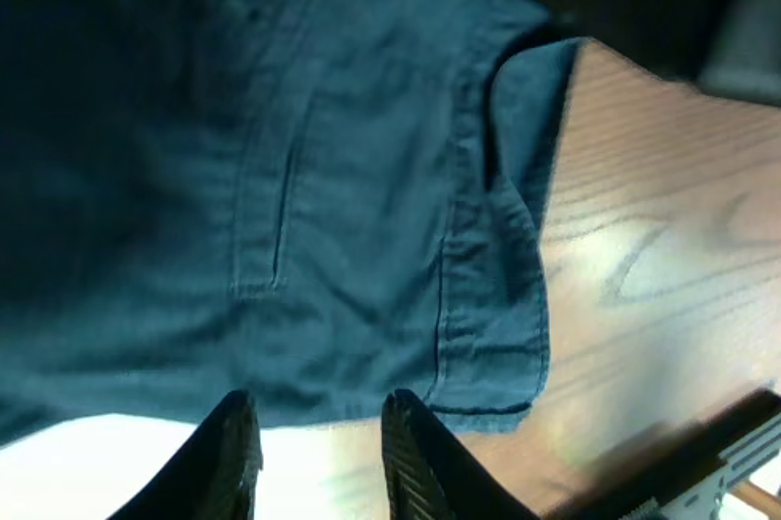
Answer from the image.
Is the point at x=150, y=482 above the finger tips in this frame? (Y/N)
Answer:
N
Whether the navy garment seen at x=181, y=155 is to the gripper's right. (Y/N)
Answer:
N
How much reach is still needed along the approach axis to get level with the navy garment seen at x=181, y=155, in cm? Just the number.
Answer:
9.0
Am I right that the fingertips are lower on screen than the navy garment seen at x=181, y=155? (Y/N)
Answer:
Y
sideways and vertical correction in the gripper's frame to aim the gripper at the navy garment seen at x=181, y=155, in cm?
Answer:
4.4 to the left / 2.1 up
